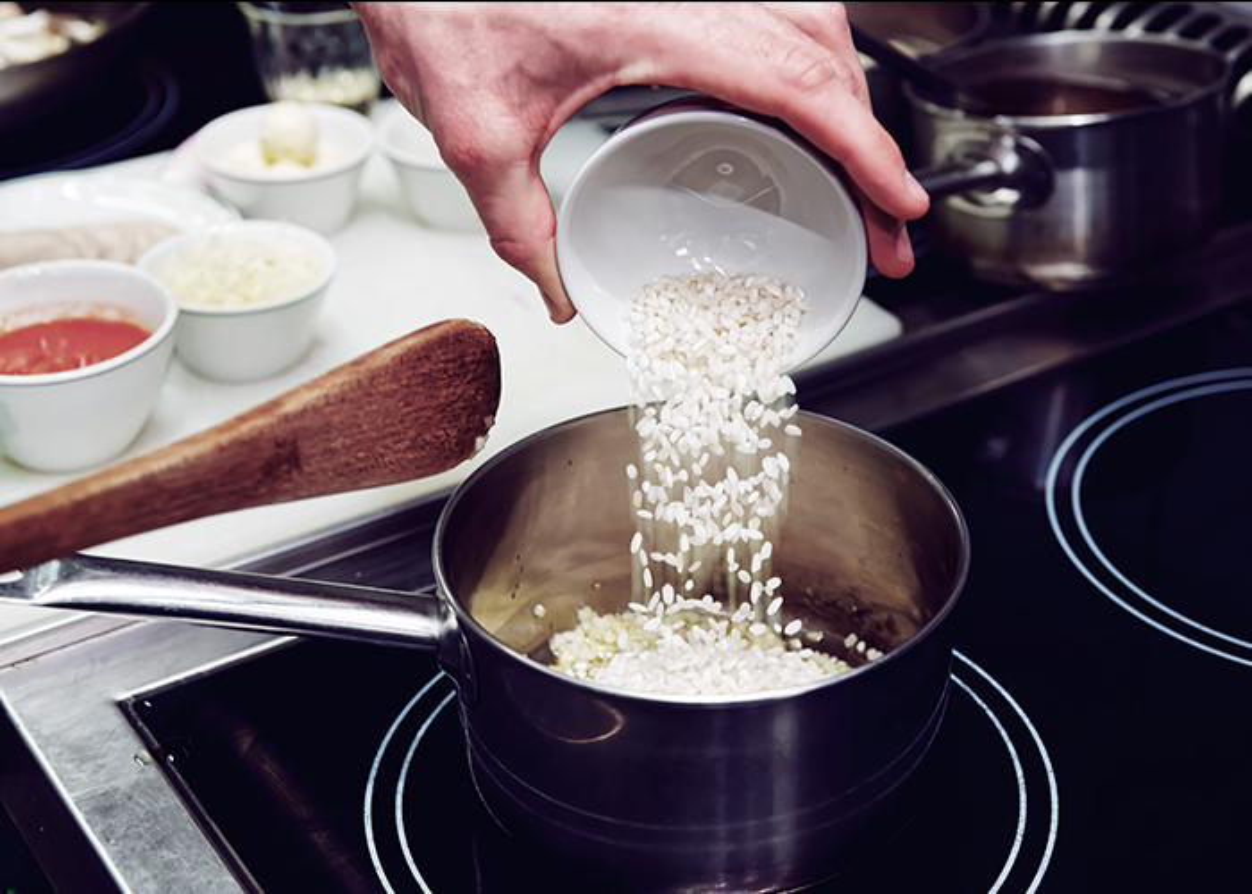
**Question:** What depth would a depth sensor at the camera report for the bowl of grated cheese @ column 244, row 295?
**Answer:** 824 mm

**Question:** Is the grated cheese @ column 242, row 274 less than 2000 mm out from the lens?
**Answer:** yep

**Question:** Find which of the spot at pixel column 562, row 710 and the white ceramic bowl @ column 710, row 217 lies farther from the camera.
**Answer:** the white ceramic bowl @ column 710, row 217

